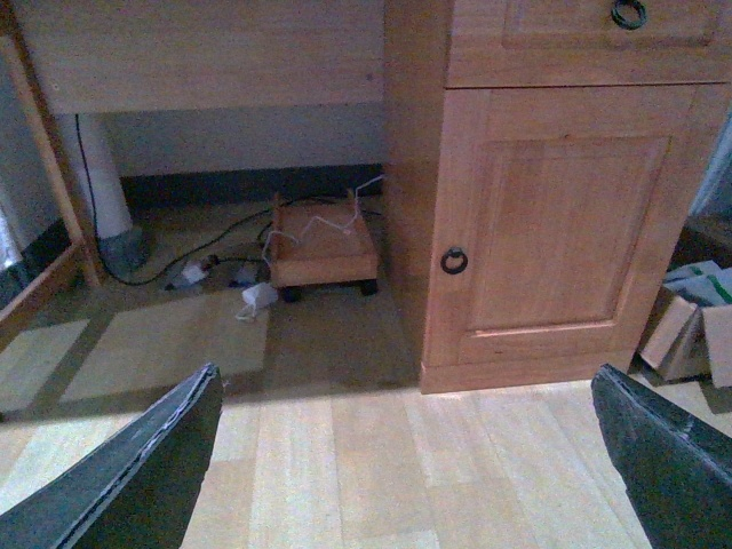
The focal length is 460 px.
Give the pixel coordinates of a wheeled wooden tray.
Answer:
(323, 243)

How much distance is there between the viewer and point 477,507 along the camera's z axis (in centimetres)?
65.3

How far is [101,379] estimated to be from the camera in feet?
2.931

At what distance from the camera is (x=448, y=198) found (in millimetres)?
664

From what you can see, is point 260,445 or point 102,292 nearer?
point 260,445

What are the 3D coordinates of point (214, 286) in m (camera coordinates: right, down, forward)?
(-0.397, 0.017, 1.189)

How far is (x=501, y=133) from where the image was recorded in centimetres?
61.7

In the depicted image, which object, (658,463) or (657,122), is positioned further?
(657,122)

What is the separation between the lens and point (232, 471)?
27.83 inches

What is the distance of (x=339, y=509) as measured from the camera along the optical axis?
2.139ft

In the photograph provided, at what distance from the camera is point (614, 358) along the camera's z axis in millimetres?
840

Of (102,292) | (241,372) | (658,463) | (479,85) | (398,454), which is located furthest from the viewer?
(102,292)

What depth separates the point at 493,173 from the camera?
0.645 metres

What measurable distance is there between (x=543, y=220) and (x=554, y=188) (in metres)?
0.051

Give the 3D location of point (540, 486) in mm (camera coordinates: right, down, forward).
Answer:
(262, 312, 682)

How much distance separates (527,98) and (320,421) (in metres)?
0.600

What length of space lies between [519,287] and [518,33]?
374mm

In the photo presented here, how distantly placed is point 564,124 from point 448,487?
21.59 inches
